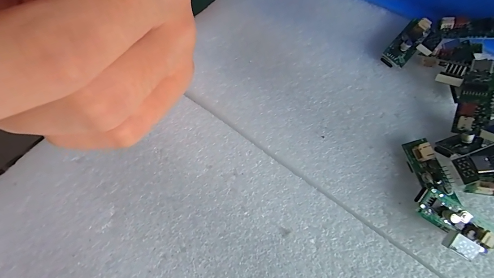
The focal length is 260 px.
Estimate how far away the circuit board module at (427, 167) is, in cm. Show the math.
Opposite edges: (419, 138), (450, 195)
Physical size ≈ 3.2 cm
Apparent size = √((450 − 419)² + (195 − 138)²) = 65 px
Depth = focal length × physical size / apparent size = 260 × 3.2 / 65 = 12.8 cm
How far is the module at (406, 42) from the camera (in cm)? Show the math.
Opposite edges: (428, 18), (387, 65)
Physical size ≈ 3.8 cm
Apparent size = √((428 − 387)² + (65 − 18)²) = 62 px
Depth = focal length × physical size / apparent size = 260 × 3.8 / 62 = 15.9 cm
